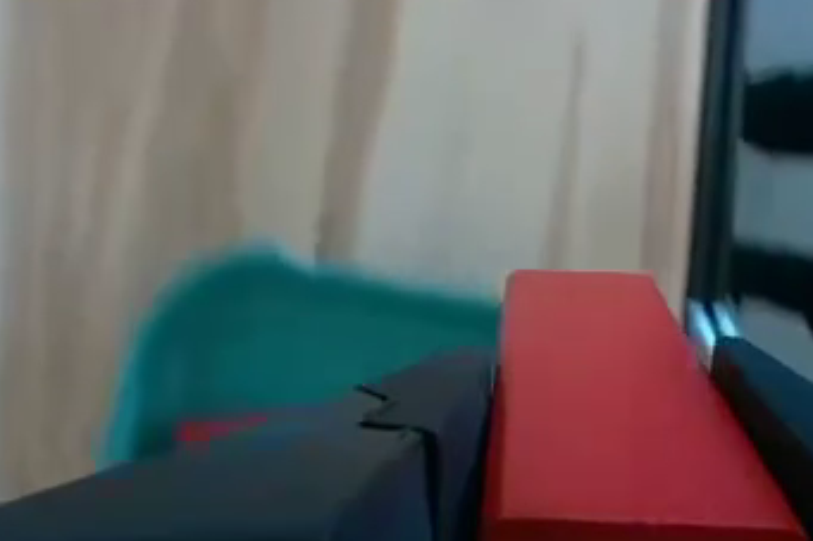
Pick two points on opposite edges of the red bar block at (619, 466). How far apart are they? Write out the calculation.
Real size ≈ 2.9 cm
Edges: (489, 459), (769, 474)
Size in the image = √((769 - 489)² + (474 - 459)²) = 280 px
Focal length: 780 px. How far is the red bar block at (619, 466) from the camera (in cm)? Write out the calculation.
Distance from the camera = focal length · real size / size in the image = 780 · 2.9 / 280 = 8.1 cm
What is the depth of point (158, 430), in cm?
21.7
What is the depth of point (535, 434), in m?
0.081
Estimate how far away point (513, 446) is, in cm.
7.9
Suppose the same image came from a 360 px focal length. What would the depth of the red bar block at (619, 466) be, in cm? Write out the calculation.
Distance from the camera = focal length · real size / size in the image = 360 · 2.9 / 280 = 3.7 cm
